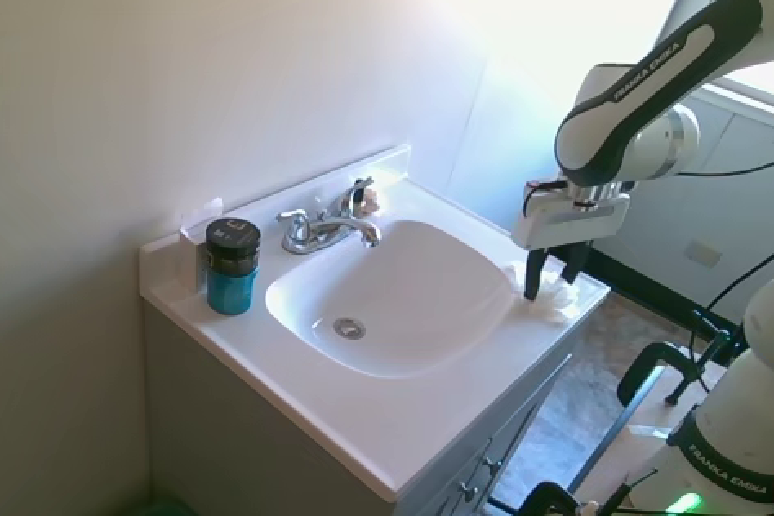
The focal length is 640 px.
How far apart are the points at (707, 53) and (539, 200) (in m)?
0.29
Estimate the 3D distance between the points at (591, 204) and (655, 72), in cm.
25.8
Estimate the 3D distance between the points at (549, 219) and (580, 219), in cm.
6.1
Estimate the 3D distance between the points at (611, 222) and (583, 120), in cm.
27.5
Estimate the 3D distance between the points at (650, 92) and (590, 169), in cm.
10.2
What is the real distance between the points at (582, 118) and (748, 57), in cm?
16.8
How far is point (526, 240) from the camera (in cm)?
91.1
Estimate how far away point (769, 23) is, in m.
0.60
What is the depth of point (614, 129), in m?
0.72
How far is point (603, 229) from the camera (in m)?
0.97
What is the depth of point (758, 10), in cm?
59.6
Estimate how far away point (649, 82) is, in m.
0.68
